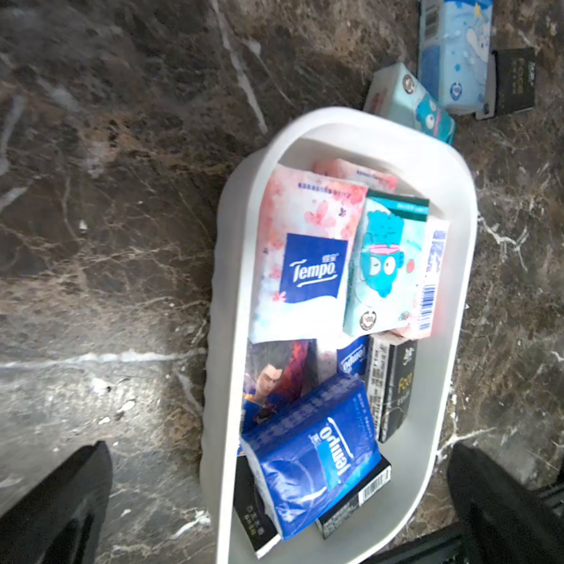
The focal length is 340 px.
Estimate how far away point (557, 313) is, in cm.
48.0
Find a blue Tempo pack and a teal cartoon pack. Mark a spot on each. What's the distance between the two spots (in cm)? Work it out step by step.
Blue Tempo pack: at (313, 449), depth: about 17.4 cm
Teal cartoon pack: at (390, 234), depth: about 17.3 cm
Difference in the image plane: about 11.2 cm
Depth difference = 17.4 - 17.3 = 0.1 cm
Total distance = sqrt(difference in the image plane^2 + depth difference^2) = sqrt(11.2^2 + 0.1^2) = 11.2 cm
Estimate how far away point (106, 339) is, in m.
0.170
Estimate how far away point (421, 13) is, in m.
0.237
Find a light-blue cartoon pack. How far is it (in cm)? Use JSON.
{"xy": [456, 6], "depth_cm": 22.4}
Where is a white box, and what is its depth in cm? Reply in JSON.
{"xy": [416, 165], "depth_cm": 19.8}
